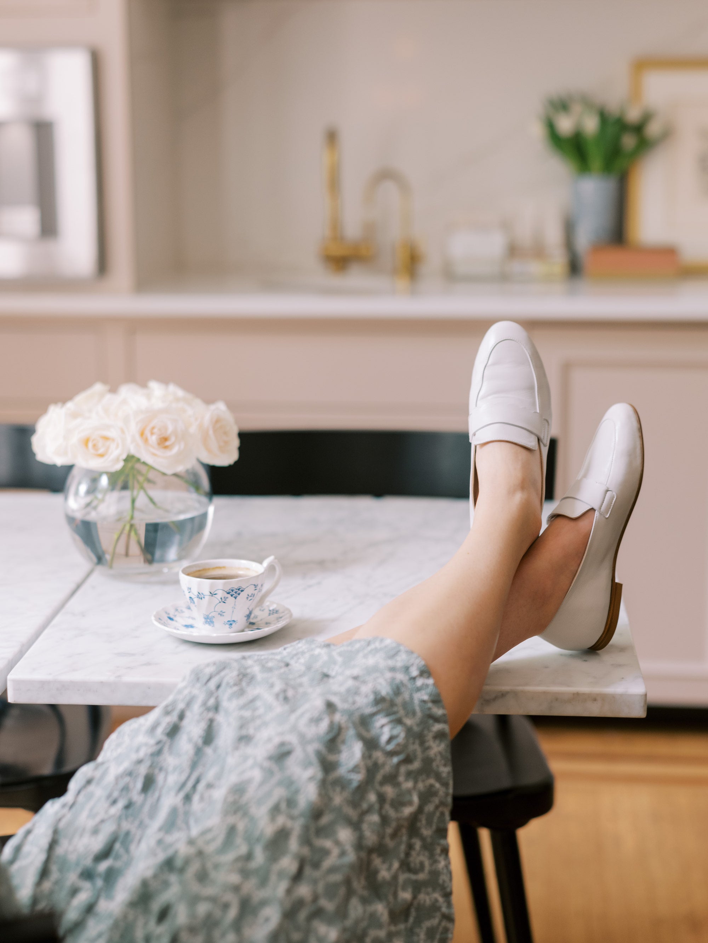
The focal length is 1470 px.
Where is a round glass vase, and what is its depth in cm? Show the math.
Pixel: (138, 516)
Edge pixels: (64, 512), (210, 518)
Size in the image = √((210 - 64)² + (518 - 512)²) = 146 px
True size ≈ 15.9 cm
Depth = focal length × true size / size in the image = 1470 × 15.9 / 146 = 160.1 cm
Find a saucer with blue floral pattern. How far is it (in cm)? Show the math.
Pixel: (197, 633)
Edge pixels: (156, 624), (290, 620)
Size in the image = √((290 - 156)² + (624 - 620)²) = 134 px
True size ≈ 13.5 cm
Depth = focal length × true size / size in the image = 1470 × 13.5 / 134 = 148.1 cm
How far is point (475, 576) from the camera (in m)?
1.50
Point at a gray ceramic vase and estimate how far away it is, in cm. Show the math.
Pixel: (595, 213)
Edge pixels: (582, 271), (603, 174)
Size in the image = √((603 - 582)² + (271 - 174)²) = 99 px
True size ≈ 21.4 cm
Depth = focal length × true size / size in the image = 1470 × 21.4 / 99 = 317.8 cm
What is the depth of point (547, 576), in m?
1.55
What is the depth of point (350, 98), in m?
3.30
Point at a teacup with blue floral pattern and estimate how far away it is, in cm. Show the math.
Pixel: (228, 592)
Edge pixels: (189, 604), (280, 575)
Size in the image = √((280 - 189)² + (604 - 575)²) = 96 px
True size ≈ 9.5 cm
Depth = focal length × true size / size in the image = 1470 × 9.5 / 96 = 145.5 cm
